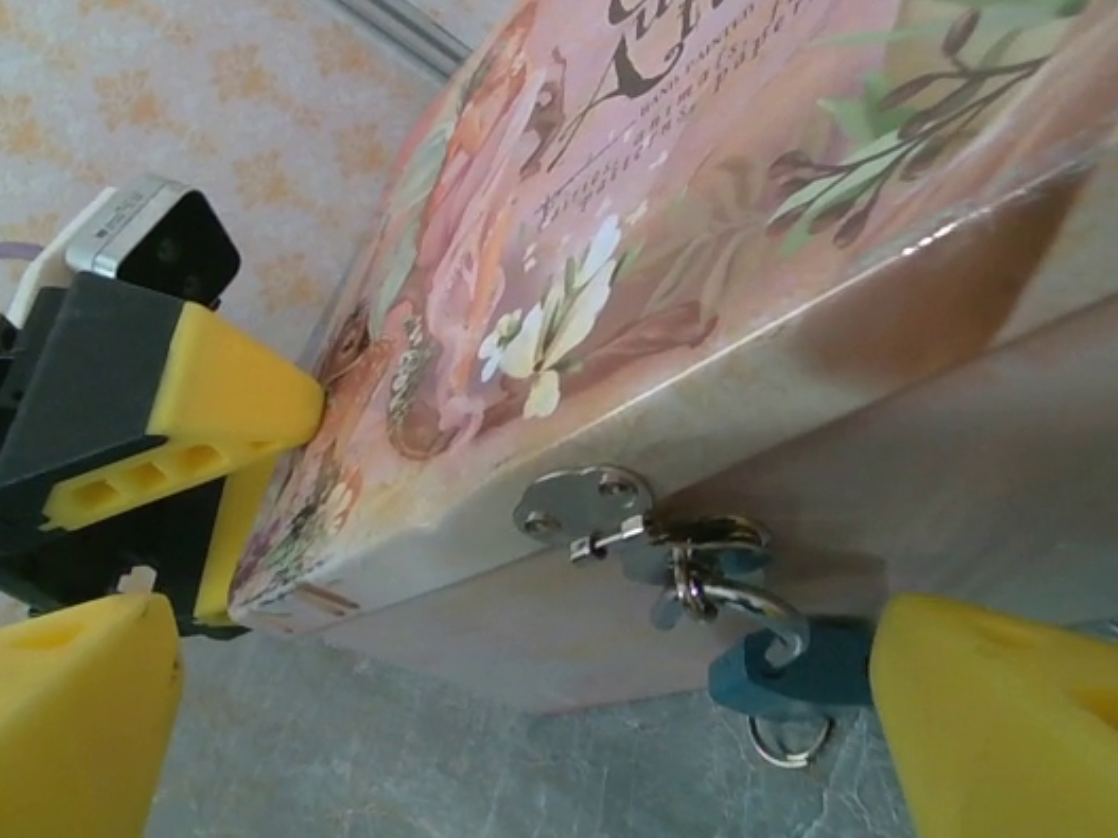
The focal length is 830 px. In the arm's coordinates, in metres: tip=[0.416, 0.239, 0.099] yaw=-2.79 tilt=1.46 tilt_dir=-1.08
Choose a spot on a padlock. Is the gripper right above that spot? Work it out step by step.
Padlock: at (824, 679)
Where the gripper would land: (527, 633)
Offset right in the picture ≈ 0.000 m
Offset up in the picture ≈ 0.016 m (measured parallel to the ground, though from here the point appears below the landing spot)
Picture right, in the arm's axes = (cos(yaw), sin(yaw)) = (cos(-2.79), sin(-2.79)) = (-0.939, -0.344)
Picture up, in the arm's axes = (-sin(yaw), cos(yaw)) = (0.344, -0.939)
Move = offset right · picture right + offset up · picture up = 0.000 · (-0.939, -0.344) + 0.016 · (0.344, -0.939) = (0.006, -0.015) m
New position = tip + move = (0.416, 0.239) + (0.006, -0.015) = (0.422, 0.224) m
Distance to move = √(0.006² + (-0.015)²) = 0.016 m
Lined up (within 0.02 m)? 0.016 < 0.02, so yes
